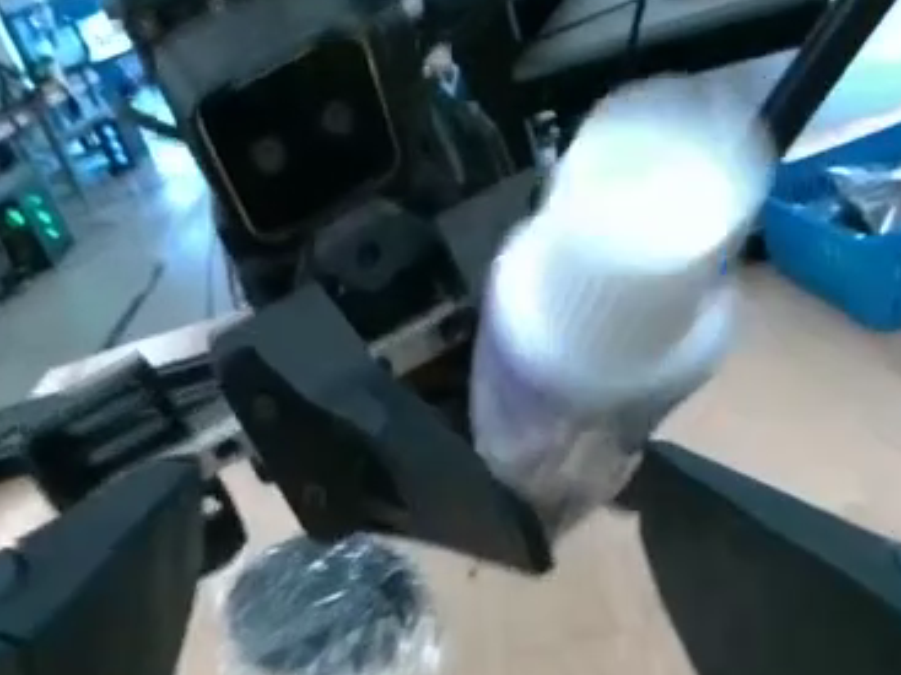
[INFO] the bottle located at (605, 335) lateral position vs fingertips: 0.022 metres right
